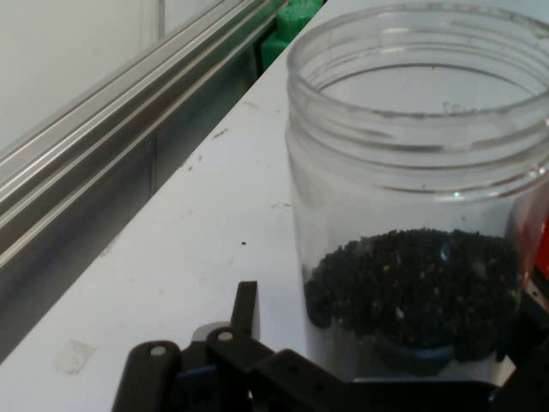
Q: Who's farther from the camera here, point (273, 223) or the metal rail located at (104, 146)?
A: The metal rail located at (104, 146).
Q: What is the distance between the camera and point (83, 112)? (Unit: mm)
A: 532 millimetres.
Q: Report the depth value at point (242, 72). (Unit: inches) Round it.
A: 35 inches.
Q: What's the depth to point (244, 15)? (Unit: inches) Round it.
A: 30 inches.
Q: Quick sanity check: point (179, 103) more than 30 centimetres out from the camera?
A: Yes.
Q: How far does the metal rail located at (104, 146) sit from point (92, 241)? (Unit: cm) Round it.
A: 15 centimetres.
